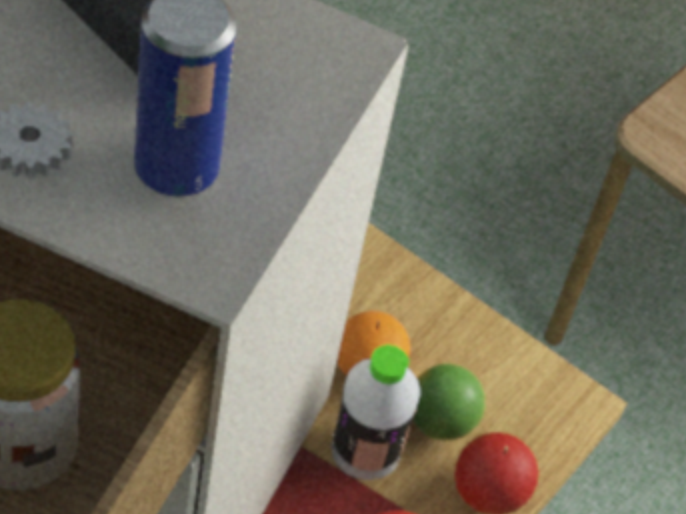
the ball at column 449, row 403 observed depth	1.52 metres
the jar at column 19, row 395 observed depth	1.06 metres
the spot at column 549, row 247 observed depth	2.79 metres
